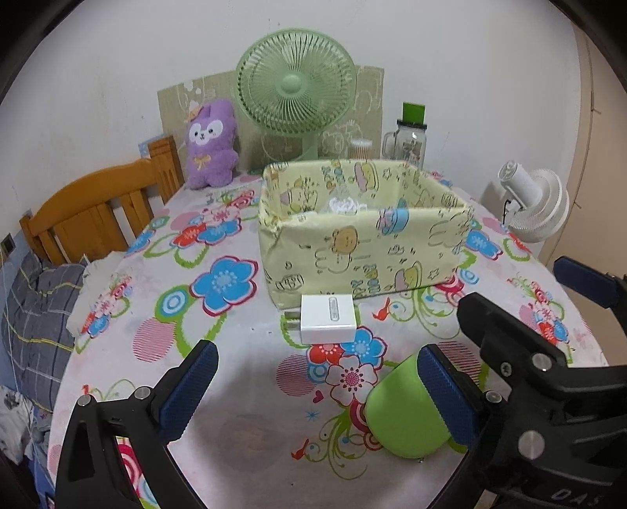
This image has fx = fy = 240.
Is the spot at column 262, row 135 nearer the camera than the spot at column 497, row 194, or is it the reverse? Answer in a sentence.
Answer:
Between the spot at column 262, row 135 and the spot at column 497, row 194, the lens is nearest to the spot at column 262, row 135.
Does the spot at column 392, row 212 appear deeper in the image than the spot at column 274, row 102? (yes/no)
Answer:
No
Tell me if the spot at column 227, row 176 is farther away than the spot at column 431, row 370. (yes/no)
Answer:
Yes
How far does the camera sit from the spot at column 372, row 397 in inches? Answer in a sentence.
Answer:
The image puts the spot at column 372, row 397 at a depth of 6.2 inches.
